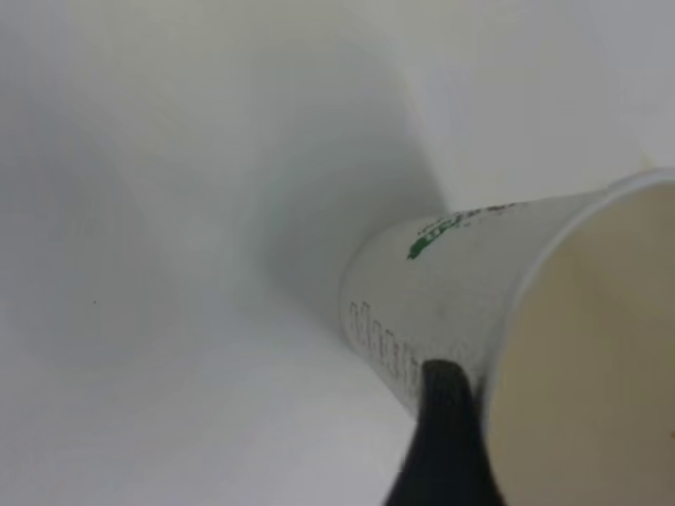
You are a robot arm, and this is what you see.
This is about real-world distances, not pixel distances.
1. Can you estimate how far pixel (390, 16) is from pixel (401, 181)?
6.6 centimeters
2. Which one is closer up, pixel (104, 270) or pixel (528, 109)?
Pixel (104, 270)
3. What's the depth of pixel (285, 93) in this frame?
24.9 centimeters
4. What distance separates pixel (85, 23) from the camera?
22.3 centimeters
5. Judging from the image, how far is pixel (85, 23) from pixel (528, 109)?
18.1 centimeters
6. Pixel (390, 16) — depth?
26.1 centimeters
